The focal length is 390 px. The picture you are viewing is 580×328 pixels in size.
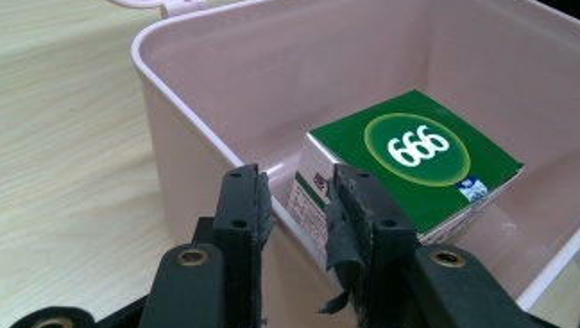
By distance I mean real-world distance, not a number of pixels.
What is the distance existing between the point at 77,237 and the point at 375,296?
0.673 feet

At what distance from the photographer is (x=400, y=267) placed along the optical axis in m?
0.08

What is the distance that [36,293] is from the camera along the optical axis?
7.75 inches

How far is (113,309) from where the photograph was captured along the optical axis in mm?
198

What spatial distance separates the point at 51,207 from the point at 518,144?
0.30 m

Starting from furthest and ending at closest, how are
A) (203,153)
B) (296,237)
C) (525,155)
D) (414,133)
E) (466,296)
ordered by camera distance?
(525,155) > (414,133) > (203,153) > (296,237) > (466,296)

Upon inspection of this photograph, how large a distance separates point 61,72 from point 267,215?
0.32 m

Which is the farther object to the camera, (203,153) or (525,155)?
(525,155)

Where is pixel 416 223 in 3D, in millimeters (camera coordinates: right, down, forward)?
(54, 26, 170)

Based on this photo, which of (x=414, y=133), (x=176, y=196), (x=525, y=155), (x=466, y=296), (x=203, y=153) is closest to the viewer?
(x=466, y=296)

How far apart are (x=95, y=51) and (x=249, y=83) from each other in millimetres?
219

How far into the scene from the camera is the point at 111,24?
1.277 ft

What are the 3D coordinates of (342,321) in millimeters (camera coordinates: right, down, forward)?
(12, 37, 92)

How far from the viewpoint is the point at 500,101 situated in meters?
0.26

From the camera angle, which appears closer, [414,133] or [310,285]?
[310,285]

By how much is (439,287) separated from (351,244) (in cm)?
2.3

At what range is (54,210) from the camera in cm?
23.3

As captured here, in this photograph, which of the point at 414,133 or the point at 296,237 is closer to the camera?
the point at 296,237

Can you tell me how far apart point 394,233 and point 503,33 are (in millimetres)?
220

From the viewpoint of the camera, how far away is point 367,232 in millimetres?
80

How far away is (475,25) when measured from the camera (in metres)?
0.26

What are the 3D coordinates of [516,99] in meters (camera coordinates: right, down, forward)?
(0.140, -0.040, 0.253)

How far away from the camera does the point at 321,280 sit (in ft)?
0.29
